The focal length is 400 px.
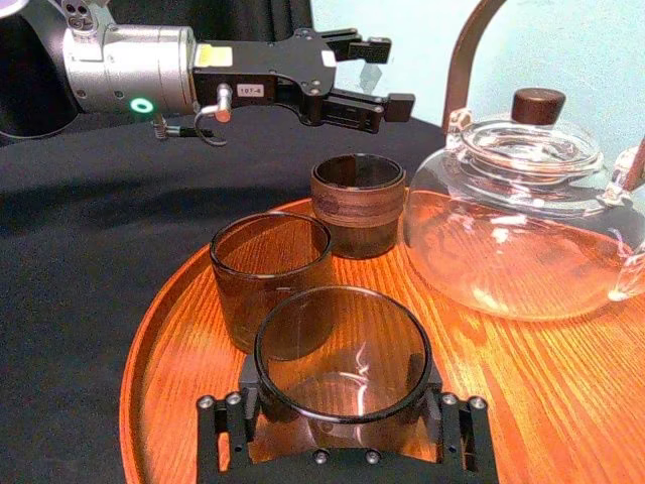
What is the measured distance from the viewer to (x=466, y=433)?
5.75 inches

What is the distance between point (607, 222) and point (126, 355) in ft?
0.927

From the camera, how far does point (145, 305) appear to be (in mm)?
280

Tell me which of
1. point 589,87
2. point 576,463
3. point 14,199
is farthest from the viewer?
point 14,199

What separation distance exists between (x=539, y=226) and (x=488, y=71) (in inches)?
14.83

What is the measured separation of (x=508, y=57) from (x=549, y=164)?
0.334 m

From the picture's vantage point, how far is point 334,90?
27.7 centimetres

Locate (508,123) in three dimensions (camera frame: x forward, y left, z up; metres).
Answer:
(0.241, -0.112, 0.076)

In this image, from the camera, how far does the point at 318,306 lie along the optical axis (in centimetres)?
18.5

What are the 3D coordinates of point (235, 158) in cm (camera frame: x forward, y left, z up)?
(52.7, 11.9, 11.9)

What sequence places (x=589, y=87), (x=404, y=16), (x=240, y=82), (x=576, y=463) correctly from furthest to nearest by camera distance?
(x=404, y=16) > (x=589, y=87) > (x=240, y=82) > (x=576, y=463)

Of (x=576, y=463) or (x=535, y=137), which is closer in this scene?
(x=576, y=463)

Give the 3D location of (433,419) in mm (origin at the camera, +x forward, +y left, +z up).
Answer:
(149, -41, -65)

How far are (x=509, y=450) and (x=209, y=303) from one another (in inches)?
7.62

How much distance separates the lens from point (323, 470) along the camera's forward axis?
0.120 m

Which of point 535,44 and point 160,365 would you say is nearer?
point 160,365

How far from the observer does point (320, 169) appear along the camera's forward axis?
1.030 ft

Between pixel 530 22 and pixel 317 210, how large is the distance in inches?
13.79

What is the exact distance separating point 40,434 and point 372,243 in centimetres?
22.7

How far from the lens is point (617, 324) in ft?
0.778

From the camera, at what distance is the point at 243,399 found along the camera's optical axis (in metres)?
0.153

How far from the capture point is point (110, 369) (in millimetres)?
230

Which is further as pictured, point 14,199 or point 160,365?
point 14,199
